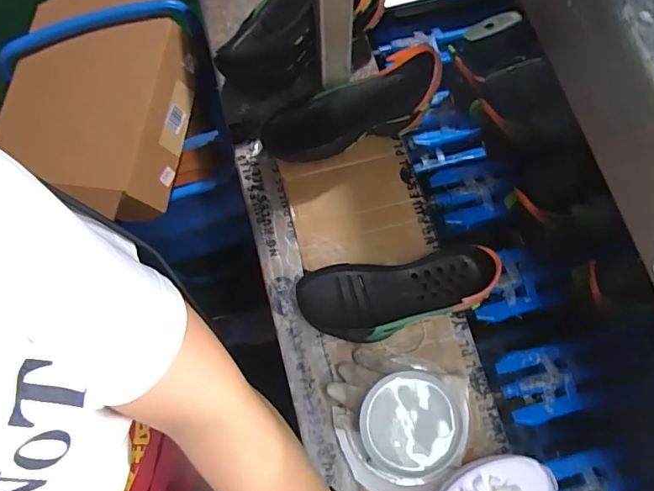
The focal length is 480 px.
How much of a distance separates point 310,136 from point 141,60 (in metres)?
0.492

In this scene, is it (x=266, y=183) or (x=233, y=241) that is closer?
(x=266, y=183)

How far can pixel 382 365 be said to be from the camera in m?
0.568

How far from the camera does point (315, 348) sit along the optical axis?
1.973ft

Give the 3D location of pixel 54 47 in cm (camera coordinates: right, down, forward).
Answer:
(-51.2, -36.9, 93.7)

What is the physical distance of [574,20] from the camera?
326 mm

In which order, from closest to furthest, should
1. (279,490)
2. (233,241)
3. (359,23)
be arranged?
(279,490) → (359,23) → (233,241)

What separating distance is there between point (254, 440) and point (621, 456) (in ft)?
1.742

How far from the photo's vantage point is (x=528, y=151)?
0.695 meters

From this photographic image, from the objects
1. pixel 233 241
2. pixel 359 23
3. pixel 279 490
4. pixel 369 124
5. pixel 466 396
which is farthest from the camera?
pixel 233 241

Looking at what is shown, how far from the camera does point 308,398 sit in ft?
1.901

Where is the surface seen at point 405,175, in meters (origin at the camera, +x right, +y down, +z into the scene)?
(0.111, -0.098, 0.678)

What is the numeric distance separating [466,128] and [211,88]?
1.699 feet

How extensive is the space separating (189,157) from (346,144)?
421mm

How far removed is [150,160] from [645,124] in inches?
30.64

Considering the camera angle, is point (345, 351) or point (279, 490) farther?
point (345, 351)

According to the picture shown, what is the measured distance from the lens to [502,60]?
69.6 centimetres

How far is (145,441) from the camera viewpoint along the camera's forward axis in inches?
16.31

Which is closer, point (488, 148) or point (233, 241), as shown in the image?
point (488, 148)

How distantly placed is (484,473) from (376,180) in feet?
1.294

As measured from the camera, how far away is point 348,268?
60.6 centimetres

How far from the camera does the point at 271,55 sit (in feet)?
2.073

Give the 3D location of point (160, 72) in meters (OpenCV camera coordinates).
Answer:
(-0.319, -0.328, 0.945)
